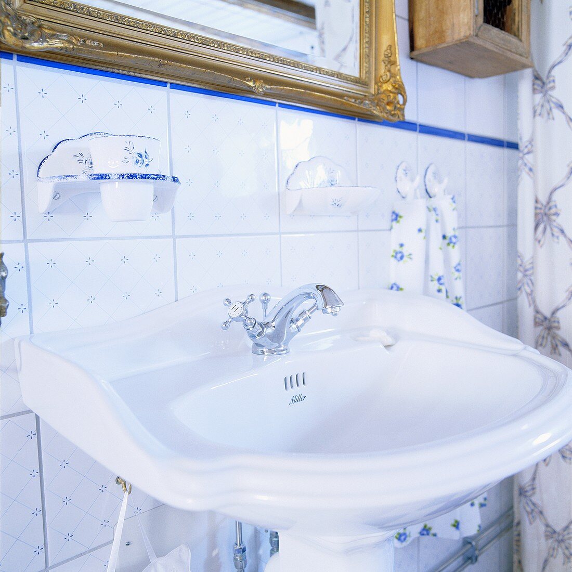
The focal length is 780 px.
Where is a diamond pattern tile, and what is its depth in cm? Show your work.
Location: (76, 118)
Endpoints: (78, 74), (93, 235)
Apparent size = sqrt((93 - 78)^2 + (235 - 74)^2) = 162 px
True size ≈ 19.5 cm
Distance = focal length * true size / apparent size = 780 * 19.5 / 162 = 93.9 cm
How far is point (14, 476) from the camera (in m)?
0.905
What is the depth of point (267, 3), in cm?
108.3
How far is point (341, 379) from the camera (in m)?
1.039
